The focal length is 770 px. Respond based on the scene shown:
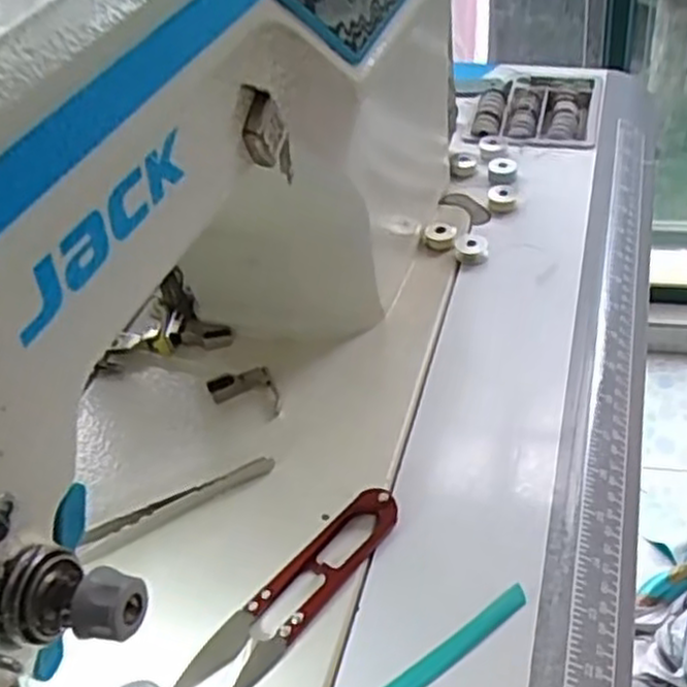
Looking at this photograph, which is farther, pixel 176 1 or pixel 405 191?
pixel 405 191

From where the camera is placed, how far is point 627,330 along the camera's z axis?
432 millimetres

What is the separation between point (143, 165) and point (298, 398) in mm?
200

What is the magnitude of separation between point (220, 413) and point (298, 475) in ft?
0.200

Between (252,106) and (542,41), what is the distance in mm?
1141

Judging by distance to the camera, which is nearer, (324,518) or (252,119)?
(252,119)

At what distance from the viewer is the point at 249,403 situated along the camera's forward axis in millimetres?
411

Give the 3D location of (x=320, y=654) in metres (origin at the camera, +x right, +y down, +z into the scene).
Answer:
(-0.009, 0.126, 0.304)

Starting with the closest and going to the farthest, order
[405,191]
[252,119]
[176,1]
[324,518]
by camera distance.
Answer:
[176,1]
[252,119]
[324,518]
[405,191]

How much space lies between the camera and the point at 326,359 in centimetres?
43.6

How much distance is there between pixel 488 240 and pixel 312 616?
0.269m

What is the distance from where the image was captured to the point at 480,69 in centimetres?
67.5

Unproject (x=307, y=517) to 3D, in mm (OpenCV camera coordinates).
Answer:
(-16, 81, 355)

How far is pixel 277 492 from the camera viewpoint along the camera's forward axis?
0.369m

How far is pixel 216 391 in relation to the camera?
16.52 inches

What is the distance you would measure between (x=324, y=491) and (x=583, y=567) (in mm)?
126

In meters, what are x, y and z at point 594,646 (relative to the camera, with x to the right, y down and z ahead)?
(0.102, 0.124, 0.291)

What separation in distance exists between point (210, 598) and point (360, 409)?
0.421 ft

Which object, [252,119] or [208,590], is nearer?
[252,119]

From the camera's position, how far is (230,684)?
29.6cm

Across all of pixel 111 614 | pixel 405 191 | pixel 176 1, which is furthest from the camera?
pixel 405 191

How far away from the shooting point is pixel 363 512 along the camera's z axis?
0.346 m

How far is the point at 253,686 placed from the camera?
295 mm
